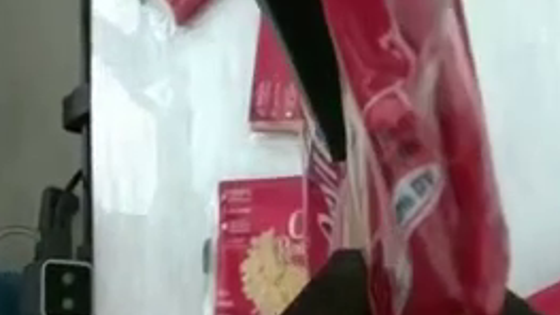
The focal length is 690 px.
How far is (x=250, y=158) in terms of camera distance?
45.7 centimetres

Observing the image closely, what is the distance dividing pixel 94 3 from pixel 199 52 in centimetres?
13.5

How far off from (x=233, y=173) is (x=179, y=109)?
7.3 cm

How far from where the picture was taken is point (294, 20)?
11.1 cm

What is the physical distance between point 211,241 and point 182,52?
149 mm

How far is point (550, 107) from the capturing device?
1.167 feet

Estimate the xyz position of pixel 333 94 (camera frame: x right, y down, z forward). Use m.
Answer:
(0.009, -0.011, 0.118)

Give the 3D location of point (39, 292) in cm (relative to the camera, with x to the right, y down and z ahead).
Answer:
(-16.5, 9.3, 48.2)

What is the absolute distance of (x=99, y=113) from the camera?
55.0 centimetres

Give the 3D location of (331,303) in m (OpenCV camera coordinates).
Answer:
(0.006, 0.017, 0.083)

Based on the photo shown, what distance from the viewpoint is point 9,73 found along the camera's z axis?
82.91 inches

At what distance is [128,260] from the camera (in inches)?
19.67

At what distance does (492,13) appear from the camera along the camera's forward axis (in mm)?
385

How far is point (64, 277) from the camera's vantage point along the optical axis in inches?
19.59

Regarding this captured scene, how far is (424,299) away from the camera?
0.072 meters

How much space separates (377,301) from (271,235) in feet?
1.131

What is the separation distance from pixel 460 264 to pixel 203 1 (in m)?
0.460
